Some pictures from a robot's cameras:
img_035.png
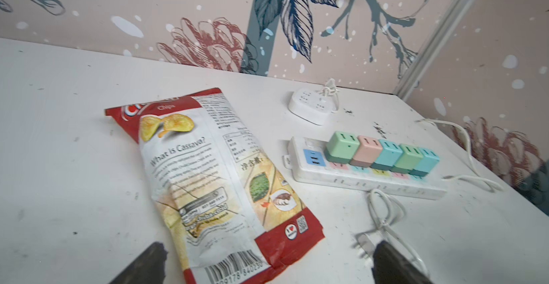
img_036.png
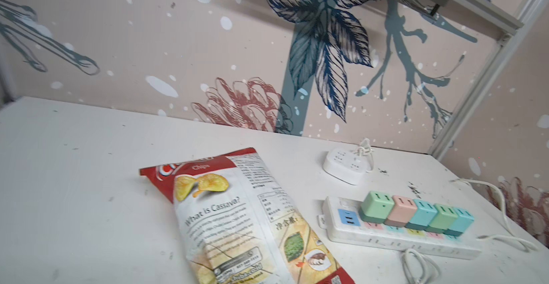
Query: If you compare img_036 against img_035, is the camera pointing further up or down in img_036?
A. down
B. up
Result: B.
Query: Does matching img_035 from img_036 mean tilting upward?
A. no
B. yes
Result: A.
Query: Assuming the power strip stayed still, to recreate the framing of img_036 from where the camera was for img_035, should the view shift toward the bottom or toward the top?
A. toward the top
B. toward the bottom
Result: A.
